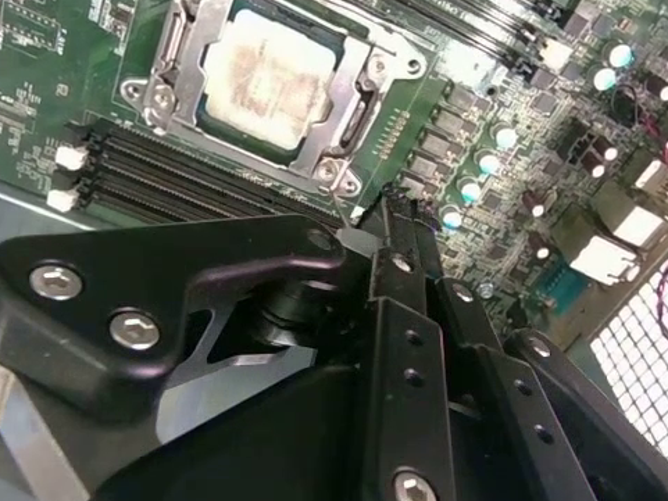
Operator: Is the camera more than 0.37 metres away from the surface at x=470, y=57? (Y/N)
Robot: N
Operator: Nearer to camera: the surface at x=93, y=453, or the cpu cover at x=178, y=47? Tell me briefly.
Robot: That would be the surface at x=93, y=453.
Operator: How far back from the lens is the surface at x=589, y=342? A rough figure will do. Tell me briefly.
Robot: Maybe 0.23 metres.
Operator: Is the surface at x=139, y=289 more in the foreground than the surface at x=602, y=32? (Y/N)
Robot: Y
